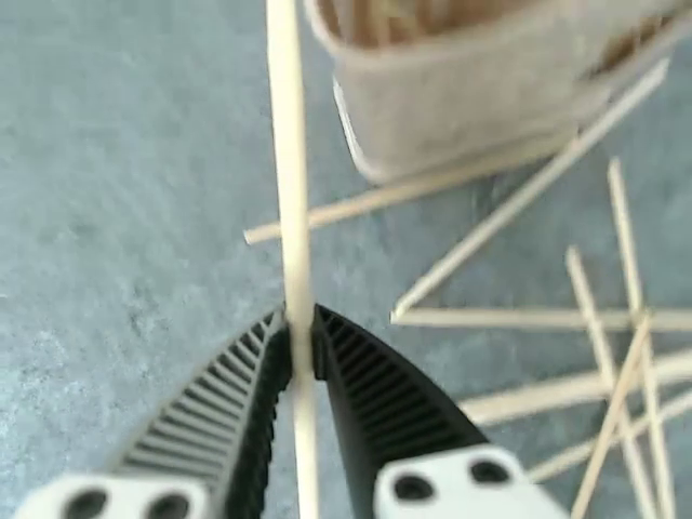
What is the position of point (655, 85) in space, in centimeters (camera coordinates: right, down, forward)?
(17.3, -9.7, 27.1)

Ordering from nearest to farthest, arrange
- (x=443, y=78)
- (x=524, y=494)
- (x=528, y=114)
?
(x=524, y=494) < (x=443, y=78) < (x=528, y=114)

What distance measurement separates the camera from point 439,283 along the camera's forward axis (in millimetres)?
276

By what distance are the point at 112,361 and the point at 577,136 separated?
0.971ft

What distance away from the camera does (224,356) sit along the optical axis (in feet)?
0.36

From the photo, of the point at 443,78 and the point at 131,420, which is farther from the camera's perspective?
the point at 131,420

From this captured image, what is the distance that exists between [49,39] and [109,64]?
0.150ft

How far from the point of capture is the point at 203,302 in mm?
286

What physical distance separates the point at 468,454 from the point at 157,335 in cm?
24.7

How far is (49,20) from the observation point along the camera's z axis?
1.011 ft

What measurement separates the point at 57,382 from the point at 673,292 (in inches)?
13.94

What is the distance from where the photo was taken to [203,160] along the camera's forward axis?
0.29m

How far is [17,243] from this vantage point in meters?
0.30

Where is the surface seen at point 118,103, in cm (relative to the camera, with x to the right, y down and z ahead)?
(-13.8, -9.7, 29.9)

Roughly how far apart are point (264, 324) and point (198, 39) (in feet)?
0.79

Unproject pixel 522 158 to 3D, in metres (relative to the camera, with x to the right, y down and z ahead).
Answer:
(0.100, -0.058, 0.274)

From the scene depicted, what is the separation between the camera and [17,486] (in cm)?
29.0

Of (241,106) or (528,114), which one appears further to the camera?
(241,106)

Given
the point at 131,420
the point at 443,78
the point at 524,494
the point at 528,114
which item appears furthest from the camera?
the point at 131,420

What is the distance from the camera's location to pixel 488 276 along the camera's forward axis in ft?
0.90

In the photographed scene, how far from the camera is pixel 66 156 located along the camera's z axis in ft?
0.99

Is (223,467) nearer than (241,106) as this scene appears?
Yes

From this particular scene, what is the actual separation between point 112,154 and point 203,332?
122 millimetres
